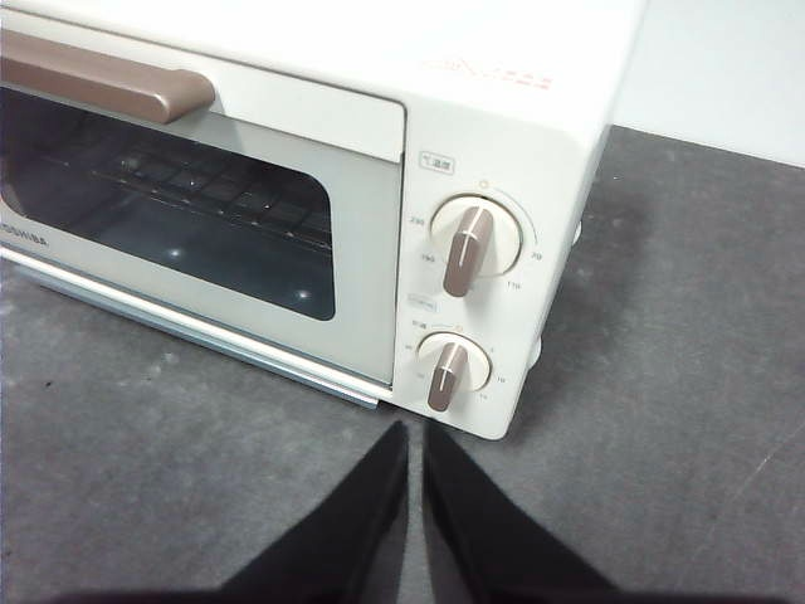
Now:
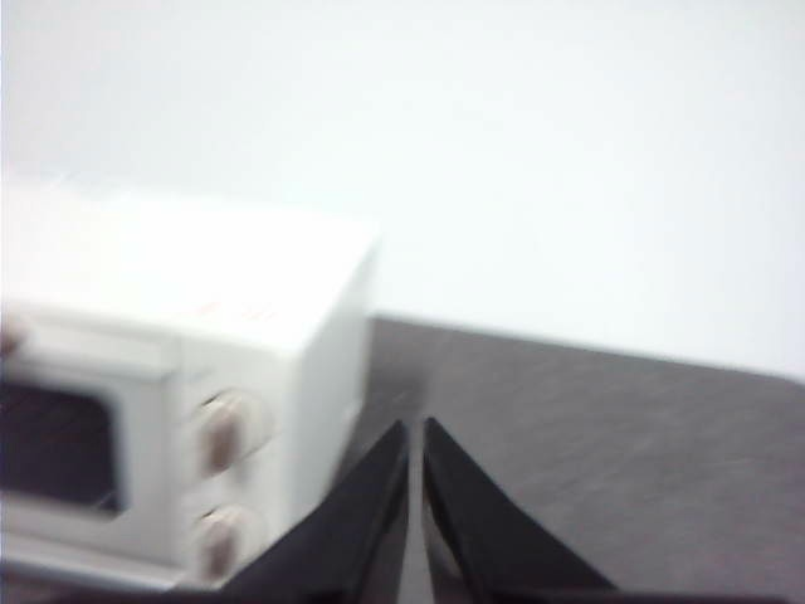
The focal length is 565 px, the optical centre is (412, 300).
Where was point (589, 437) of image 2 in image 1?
out of view
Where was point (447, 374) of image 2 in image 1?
[675, 203]
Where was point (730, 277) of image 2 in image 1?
out of view
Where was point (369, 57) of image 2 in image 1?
out of view
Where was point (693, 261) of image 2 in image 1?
out of view
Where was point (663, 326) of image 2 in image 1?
out of view
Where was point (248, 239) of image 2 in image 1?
out of view
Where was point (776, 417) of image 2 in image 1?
out of view
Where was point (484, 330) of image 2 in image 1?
[724, 151]
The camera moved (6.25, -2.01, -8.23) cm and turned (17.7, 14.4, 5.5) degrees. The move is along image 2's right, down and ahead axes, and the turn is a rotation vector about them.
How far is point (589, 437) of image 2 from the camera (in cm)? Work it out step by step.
Same point in image 1: out of view, so can't triangulate
Depth by eye: about 58.0 cm
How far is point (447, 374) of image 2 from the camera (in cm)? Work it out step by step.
Same point in image 1: (675, 203)
Lens distortion: small
Corrected for the turn = (675, 203) rotated by (-17.7, -14.4, -5.5) degrees = (514, 364)
Shift in x = 514 - 447 = 67 px
Pixels from centre = 514 - 412 = 102 px
Depth = (focal length * move right - pixels from centre * move ahead) / shift = (565 * 6.25 - 102 * (-8.23)) / 67 = (3531.25 - (-839.46)) / 67 = 4370.71 / 67 = 65.2 cm
